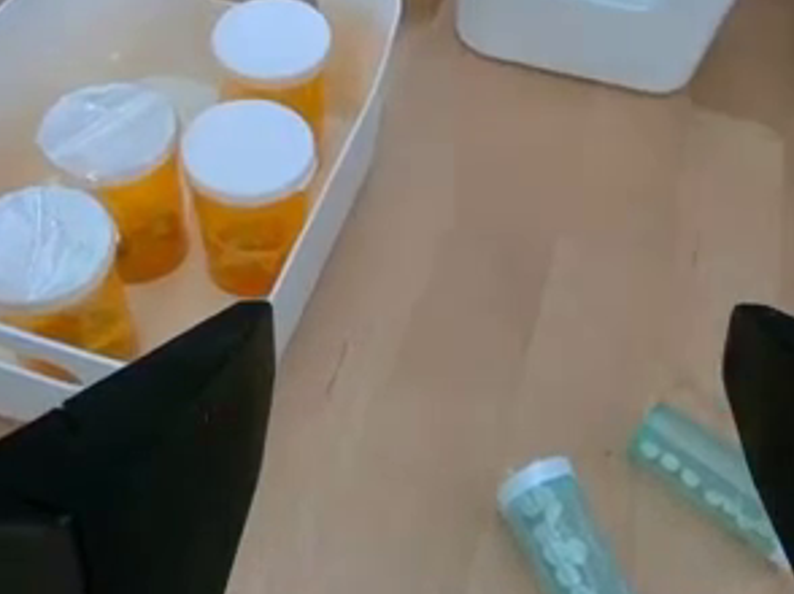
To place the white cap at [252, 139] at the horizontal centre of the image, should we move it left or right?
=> right
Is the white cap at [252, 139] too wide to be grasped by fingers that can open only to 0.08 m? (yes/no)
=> no
